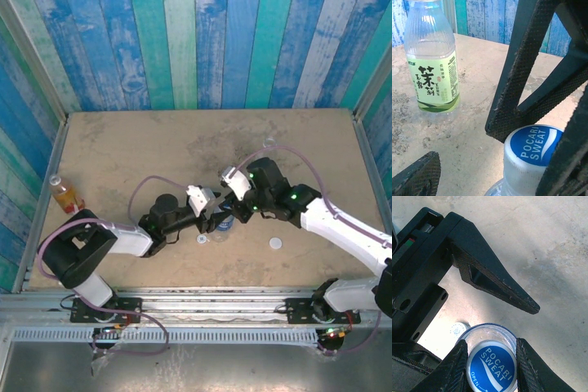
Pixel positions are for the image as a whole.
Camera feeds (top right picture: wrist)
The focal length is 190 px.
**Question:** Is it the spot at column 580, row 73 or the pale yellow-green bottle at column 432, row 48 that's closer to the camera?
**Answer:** That's the spot at column 580, row 73.

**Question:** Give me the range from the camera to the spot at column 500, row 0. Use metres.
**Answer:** The spot at column 500, row 0 sits about 0.635 m away.

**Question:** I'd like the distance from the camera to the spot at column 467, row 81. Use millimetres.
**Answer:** Around 435 mm.

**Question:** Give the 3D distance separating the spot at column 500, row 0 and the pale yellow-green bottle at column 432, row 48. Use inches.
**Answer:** Close to 18.9 in.

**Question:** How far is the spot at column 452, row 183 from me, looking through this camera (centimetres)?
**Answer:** It's roughly 24.0 cm from the lens.

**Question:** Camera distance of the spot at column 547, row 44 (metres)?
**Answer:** About 0.627 m from the camera.

